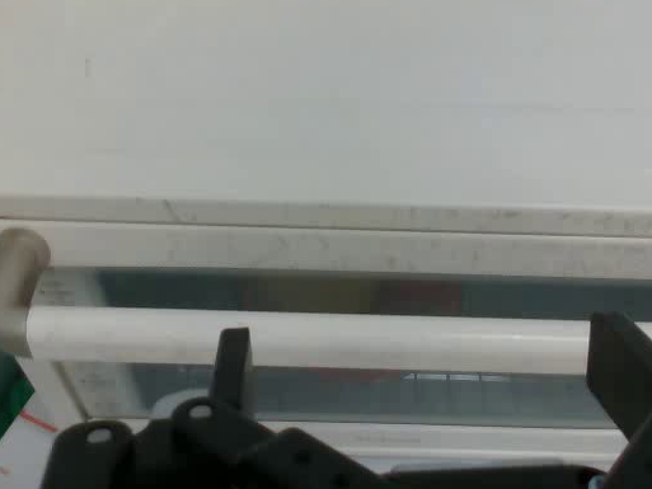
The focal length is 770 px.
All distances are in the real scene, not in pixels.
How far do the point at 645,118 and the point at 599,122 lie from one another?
20 millimetres

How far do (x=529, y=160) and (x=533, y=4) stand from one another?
100 millimetres

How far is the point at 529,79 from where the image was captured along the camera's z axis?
1.131 ft

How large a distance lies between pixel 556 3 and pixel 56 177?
0.245 metres

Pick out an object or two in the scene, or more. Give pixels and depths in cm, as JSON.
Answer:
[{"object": "handle", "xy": [326, 335], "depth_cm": 29.2}]

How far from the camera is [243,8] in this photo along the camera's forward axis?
365 millimetres

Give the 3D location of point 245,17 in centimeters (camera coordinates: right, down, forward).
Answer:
(-3.8, -10.7, 36.2)

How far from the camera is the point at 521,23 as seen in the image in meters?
0.366

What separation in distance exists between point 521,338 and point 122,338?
0.496ft

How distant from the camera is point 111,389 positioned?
1.209 ft

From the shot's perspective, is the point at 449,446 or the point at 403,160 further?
the point at 449,446

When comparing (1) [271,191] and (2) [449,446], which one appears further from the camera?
(2) [449,446]

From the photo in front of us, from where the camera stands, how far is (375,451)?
40.4 cm

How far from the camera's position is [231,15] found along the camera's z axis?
0.362 m

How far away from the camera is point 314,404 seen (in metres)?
0.387

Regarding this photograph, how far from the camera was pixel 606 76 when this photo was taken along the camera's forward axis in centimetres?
34.8

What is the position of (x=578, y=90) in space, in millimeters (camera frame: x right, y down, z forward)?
(110, -67, 342)

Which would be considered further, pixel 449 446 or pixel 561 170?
pixel 449 446
